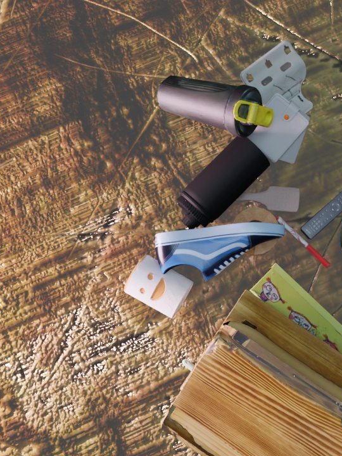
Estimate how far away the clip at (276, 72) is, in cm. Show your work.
Opposite edges: (263, 54), (307, 113)
Real size parallel to the image plane ~ 14.8 cm
Size in the image = sqrt((307 - 263)**2 + (113 - 54)**2) = 74 px
Focal length ~ 580 px
Distance = focal length * real size / size in the image = 580 * 14.8 / 74 = 116.0 cm
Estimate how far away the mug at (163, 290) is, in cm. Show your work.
Opposite edges: (132, 270), (183, 301)
Real size parallel to the image plane ~ 11.3 cm
Size in the image = sqrt((183 - 132)**2 + (301 - 270)**2) = 60 px
Distance = focal length * real size / size in the image = 580 * 11.3 / 60 = 109.2 cm
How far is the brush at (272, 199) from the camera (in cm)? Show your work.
Opposite edges: (238, 198), (299, 202)
Real size parallel to the image plane ~ 12.3 cm
Size in the image = sqrt((299 - 238)**2 + (202 - 198)**2) = 61 px
Distance = focal length * real size / size in the image = 580 * 12.3 / 61 = 117.0 cm
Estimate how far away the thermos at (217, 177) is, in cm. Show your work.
Opposite edges: (257, 146), (183, 222)
Real size parallel to the image plane ~ 20.4 cm
Size in the image = sqrt((257 - 183)**2 + (222 - 146)**2) = 106 px
Distance = focal length * real size / size in the image = 580 * 20.4 / 106 = 111.6 cm
